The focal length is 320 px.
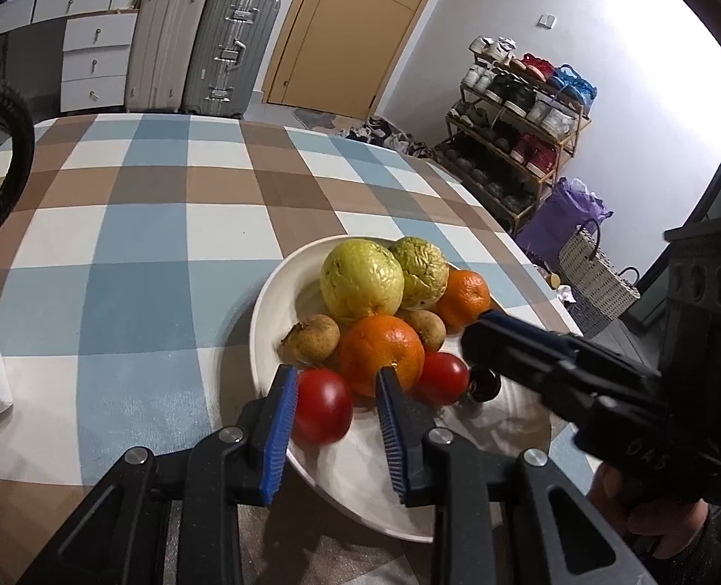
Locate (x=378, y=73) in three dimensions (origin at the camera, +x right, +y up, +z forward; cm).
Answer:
(16.9, 168.1, 203.1)

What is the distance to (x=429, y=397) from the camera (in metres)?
0.183

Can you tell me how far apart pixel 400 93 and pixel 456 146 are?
810 mm

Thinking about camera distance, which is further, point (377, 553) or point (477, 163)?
point (477, 163)

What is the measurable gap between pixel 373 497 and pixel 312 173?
337 millimetres

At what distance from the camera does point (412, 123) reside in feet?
7.105

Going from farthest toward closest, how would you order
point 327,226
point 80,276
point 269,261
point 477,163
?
point 477,163 → point 327,226 → point 269,261 → point 80,276

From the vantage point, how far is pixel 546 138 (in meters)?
1.277

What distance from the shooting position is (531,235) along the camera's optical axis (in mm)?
1425

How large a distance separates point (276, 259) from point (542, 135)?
1.630 metres

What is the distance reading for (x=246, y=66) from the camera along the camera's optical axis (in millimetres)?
1204

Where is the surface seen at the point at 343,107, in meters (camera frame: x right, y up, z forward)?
(-0.109, 1.456, 2.211)

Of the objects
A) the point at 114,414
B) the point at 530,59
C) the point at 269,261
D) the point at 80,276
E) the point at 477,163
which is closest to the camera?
the point at 114,414

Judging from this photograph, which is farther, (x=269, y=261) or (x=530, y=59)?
(x=530, y=59)

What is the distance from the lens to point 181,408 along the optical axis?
134 millimetres

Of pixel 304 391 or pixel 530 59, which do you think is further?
pixel 530 59

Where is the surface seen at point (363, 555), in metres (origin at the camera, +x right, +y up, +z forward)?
(0.004, -0.131, 0.119)

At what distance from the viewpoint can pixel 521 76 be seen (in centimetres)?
121.5

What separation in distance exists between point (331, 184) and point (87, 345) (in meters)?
0.304

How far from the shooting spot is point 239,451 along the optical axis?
0.071m

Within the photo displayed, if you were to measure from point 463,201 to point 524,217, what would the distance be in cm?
126.1

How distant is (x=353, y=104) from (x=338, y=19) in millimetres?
776

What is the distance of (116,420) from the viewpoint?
0.112m
